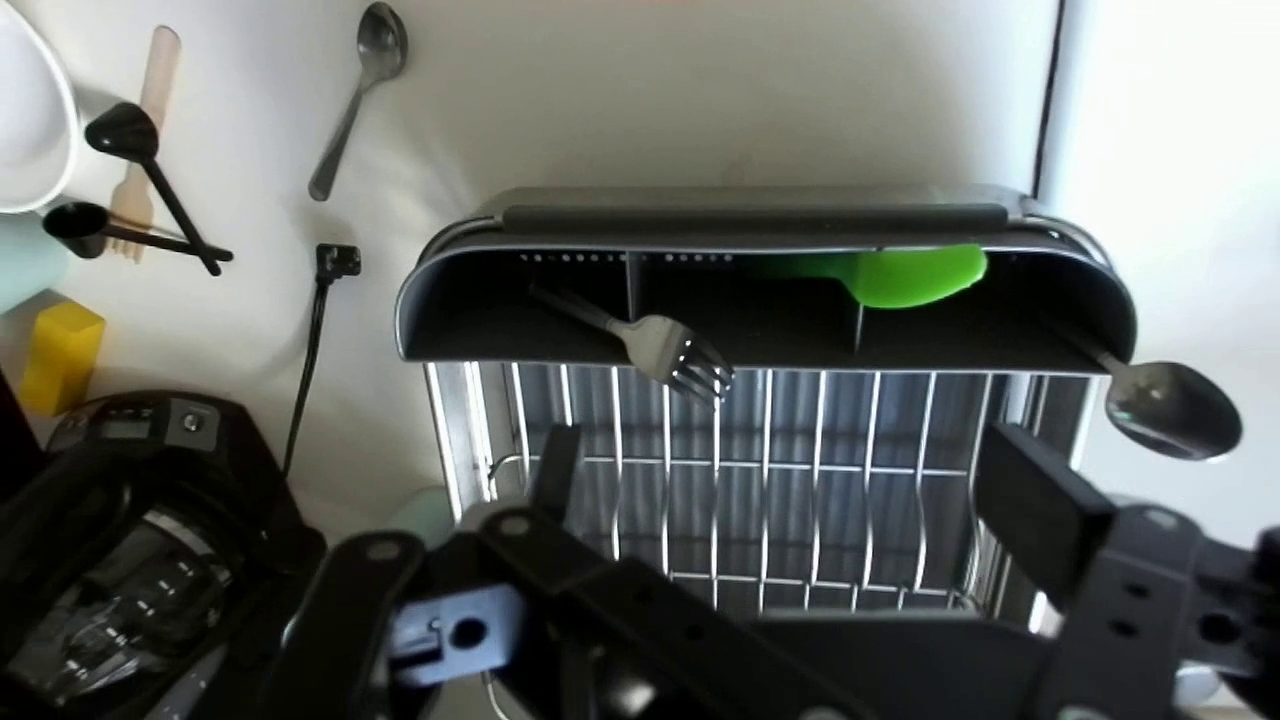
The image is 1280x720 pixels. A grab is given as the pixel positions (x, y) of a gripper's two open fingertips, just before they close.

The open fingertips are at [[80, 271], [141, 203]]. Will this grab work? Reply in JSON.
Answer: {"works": false, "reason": "blocked"}

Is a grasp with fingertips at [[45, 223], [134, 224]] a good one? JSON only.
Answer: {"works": false, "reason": "blocked"}

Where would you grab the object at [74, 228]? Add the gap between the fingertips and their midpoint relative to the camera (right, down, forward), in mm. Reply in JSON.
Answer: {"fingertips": [[45, 195], [160, 261]], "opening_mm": 81, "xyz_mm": [-357, -90, 484]}

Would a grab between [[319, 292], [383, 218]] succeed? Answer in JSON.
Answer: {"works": true}

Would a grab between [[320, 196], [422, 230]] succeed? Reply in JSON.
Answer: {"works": false, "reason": "misses"}

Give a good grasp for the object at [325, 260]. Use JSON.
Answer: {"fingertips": [[327, 221], [371, 283]]}

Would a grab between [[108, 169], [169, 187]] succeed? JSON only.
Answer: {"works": false, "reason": "misses"}

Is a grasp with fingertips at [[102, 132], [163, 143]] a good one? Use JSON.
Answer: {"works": true}

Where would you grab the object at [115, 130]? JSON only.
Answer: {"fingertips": [[110, 170], [151, 89]]}

